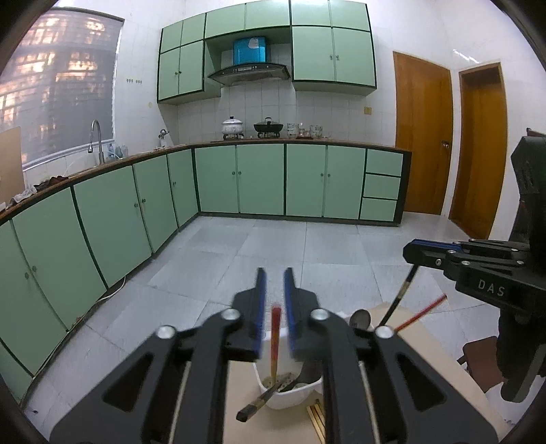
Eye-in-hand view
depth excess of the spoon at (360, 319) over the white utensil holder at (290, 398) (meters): 0.05
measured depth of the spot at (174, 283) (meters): 1.20
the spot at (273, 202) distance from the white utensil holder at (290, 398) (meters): 1.90
